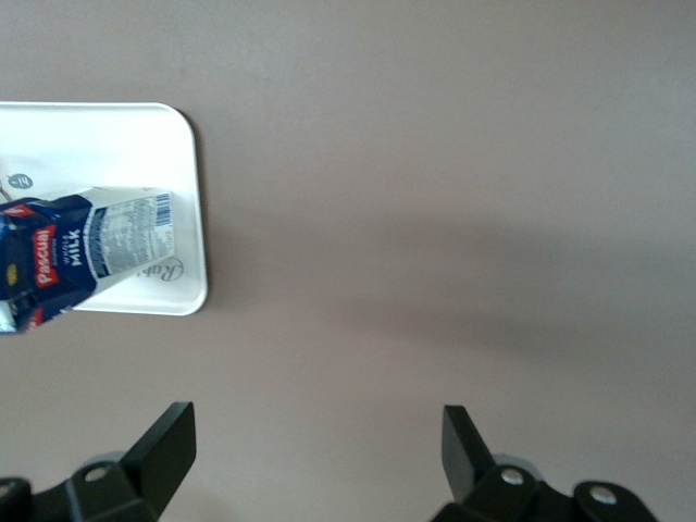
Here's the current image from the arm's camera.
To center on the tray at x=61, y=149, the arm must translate left.
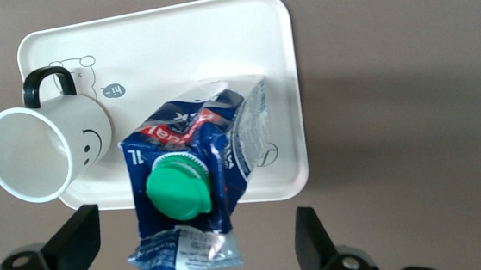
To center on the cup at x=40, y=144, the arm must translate left.
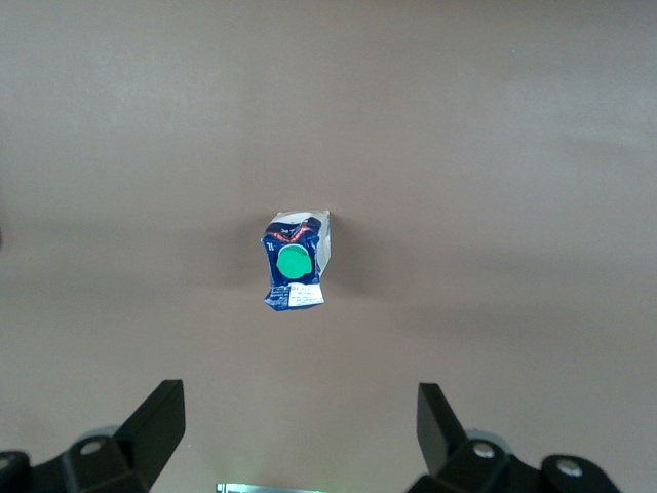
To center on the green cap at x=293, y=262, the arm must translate left.
